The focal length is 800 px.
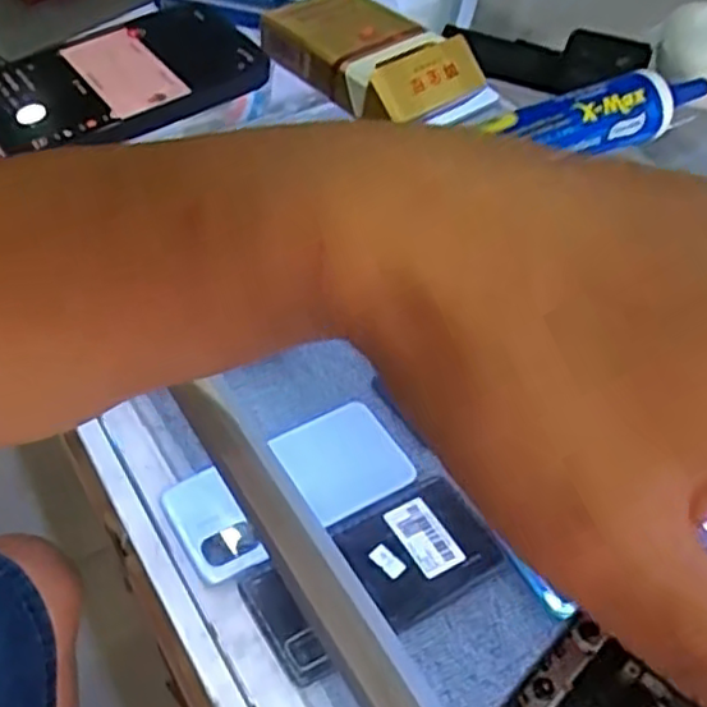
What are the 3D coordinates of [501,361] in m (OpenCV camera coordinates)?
(0.026, 0.001, 0.153)

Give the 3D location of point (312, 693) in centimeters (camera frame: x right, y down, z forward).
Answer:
(-2.6, 19.9, 47.3)

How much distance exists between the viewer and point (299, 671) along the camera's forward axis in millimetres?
476

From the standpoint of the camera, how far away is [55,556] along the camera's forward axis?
2.086 feet

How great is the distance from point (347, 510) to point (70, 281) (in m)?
0.379

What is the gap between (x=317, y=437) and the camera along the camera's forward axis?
0.580 meters

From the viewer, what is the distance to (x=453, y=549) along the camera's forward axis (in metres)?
0.532

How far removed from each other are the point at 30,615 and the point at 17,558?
5.8cm

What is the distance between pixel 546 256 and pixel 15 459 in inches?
42.87

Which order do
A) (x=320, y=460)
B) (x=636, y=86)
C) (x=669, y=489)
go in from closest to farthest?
(x=669, y=489), (x=636, y=86), (x=320, y=460)

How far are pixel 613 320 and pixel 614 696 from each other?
0.410ft

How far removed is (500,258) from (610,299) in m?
0.021

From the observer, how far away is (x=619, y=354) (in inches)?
5.71

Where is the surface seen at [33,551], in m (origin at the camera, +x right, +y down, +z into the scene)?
(-0.265, 0.165, 0.629)

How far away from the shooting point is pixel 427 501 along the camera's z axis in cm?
55.4

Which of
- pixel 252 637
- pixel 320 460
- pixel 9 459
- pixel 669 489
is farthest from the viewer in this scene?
pixel 9 459

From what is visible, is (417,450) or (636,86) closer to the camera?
(636,86)

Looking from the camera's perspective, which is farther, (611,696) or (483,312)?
(611,696)

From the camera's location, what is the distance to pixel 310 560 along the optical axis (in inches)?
9.65

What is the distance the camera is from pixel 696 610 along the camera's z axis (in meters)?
0.146

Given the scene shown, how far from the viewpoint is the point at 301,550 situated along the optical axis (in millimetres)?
247

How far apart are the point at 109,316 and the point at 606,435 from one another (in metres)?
0.117
